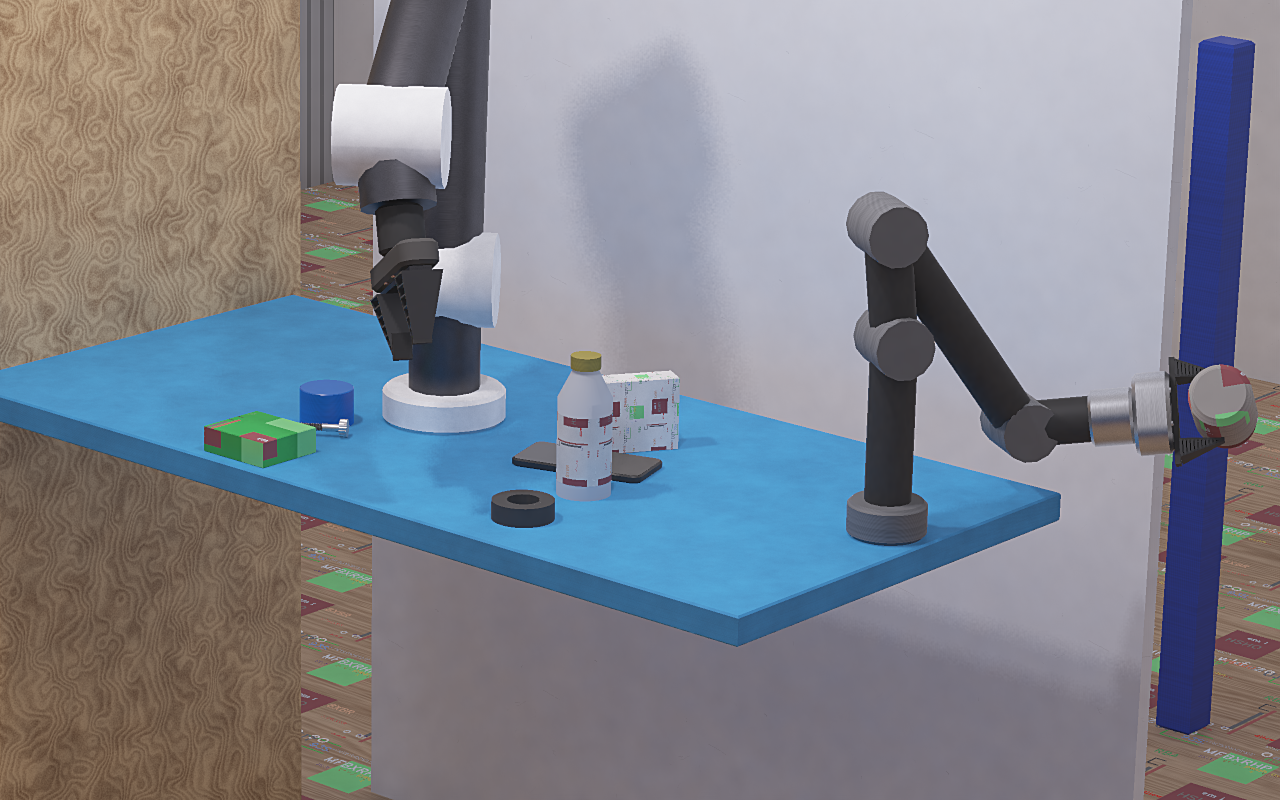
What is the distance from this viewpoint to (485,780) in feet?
15.76

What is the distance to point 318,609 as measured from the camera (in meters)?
5.58

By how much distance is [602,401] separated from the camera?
3884 mm

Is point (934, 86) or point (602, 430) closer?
point (602, 430)

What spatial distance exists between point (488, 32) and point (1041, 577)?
31.95 inches

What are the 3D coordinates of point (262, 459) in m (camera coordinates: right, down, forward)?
(-0.376, 0.059, 3.981)

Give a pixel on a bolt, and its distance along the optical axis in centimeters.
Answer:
(333, 427), 408.6 centimeters

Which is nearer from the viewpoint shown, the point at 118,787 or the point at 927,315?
the point at 927,315

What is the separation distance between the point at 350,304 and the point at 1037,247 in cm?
316.9

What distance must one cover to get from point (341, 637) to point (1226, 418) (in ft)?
6.30

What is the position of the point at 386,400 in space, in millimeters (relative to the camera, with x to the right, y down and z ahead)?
(-262, 1, 4131)

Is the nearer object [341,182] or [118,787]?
[341,182]

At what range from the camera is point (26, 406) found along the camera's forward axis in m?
4.18

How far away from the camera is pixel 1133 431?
3.89m

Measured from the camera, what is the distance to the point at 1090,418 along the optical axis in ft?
12.78

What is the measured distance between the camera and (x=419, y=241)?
3788 mm

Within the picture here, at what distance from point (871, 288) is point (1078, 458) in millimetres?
484

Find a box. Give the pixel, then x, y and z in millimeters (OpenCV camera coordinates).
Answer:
(644, 411), at (5, 12, 4053)

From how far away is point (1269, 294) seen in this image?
6756 millimetres
